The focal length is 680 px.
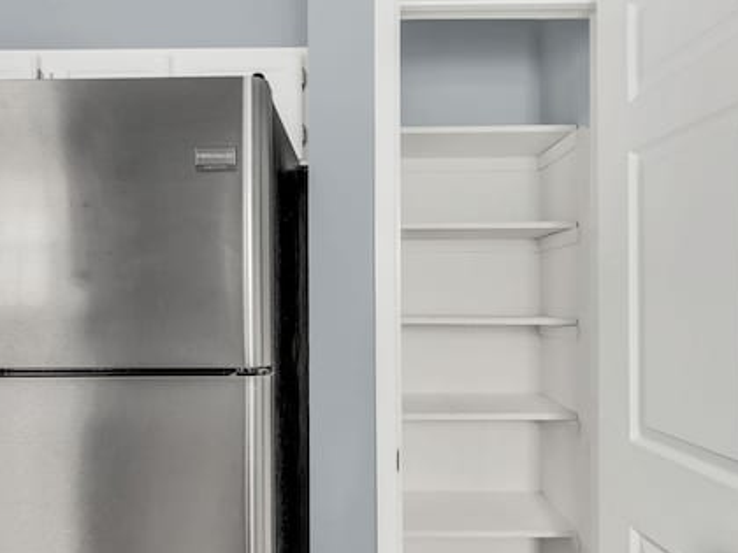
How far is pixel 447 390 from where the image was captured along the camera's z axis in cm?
263

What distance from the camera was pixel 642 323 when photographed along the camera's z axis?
1.36 m

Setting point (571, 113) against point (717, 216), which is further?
point (571, 113)

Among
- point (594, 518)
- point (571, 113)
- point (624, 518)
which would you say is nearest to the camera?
point (624, 518)

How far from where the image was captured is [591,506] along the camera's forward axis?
77.2 inches

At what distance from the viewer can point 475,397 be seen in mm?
2586

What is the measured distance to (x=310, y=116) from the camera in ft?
5.48

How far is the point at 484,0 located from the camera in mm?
1743

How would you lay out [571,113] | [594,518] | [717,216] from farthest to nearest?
1. [571,113]
2. [594,518]
3. [717,216]

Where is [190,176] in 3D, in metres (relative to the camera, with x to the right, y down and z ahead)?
(-0.32, -0.18, 1.22)

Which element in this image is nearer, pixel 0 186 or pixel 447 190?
pixel 0 186

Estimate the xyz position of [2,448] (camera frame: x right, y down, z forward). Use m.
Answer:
(-0.66, 0.31, 1.18)

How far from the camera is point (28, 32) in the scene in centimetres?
230

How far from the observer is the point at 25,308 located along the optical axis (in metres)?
1.20

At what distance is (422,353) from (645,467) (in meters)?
1.34

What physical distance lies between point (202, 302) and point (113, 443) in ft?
0.99

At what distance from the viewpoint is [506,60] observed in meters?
2.64

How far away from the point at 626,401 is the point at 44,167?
1221 millimetres

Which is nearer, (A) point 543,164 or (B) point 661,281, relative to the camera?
(B) point 661,281

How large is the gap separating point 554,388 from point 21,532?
1.83 metres

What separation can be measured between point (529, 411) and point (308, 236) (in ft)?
3.51

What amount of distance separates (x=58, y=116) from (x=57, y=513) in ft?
2.36

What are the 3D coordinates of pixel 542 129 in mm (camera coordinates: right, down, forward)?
(574, -489, 2325)
